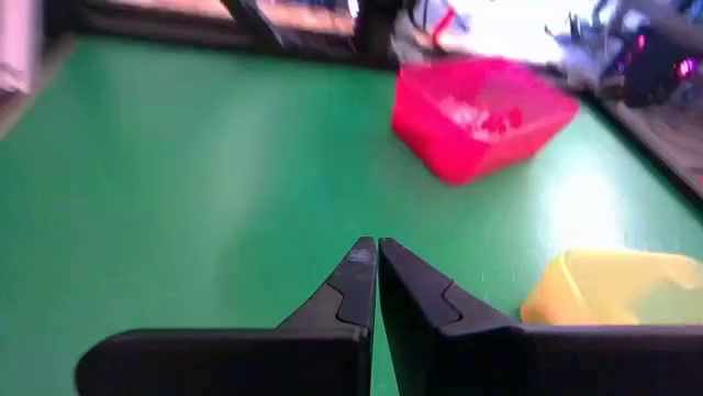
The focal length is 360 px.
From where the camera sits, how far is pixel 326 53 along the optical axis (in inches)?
18.18

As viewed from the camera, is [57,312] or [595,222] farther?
[595,222]

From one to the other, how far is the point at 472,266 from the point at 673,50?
123.80 inches

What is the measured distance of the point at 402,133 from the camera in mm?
373

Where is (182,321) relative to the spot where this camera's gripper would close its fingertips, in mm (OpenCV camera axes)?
(-111, 56, 103)

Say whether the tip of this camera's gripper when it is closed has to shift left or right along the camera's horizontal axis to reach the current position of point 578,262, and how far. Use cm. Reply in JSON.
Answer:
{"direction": "right", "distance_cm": 14.4}

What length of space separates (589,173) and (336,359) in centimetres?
48.5

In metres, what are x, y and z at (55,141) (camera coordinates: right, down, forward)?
(-0.238, -0.045, 0.285)

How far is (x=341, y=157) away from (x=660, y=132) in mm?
3046

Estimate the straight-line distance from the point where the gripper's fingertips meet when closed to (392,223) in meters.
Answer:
0.193

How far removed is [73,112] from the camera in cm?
31.0

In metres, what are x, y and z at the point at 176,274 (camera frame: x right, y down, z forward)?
(-0.113, 0.050, 0.231)

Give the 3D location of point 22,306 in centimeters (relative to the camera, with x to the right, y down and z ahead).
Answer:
(-18.5, 6.2, 20.0)

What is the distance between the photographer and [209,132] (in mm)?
329

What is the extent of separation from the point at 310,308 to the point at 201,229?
218mm

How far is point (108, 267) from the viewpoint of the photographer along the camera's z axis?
0.224 metres

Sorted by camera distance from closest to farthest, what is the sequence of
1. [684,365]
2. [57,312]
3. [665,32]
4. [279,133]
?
[684,365], [57,312], [279,133], [665,32]

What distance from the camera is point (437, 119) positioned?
1.058 feet

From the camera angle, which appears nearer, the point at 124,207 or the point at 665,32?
the point at 124,207

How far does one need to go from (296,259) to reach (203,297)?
6.6 centimetres

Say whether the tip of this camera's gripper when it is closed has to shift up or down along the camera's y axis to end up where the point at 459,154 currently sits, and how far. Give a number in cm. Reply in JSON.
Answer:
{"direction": "up", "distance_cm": 5.6}

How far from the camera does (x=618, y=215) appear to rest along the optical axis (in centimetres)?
38.1

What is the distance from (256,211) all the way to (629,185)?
0.436 meters

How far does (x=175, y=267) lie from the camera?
23.4 cm

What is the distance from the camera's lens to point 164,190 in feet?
0.898

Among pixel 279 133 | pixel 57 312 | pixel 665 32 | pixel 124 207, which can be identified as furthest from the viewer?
pixel 665 32
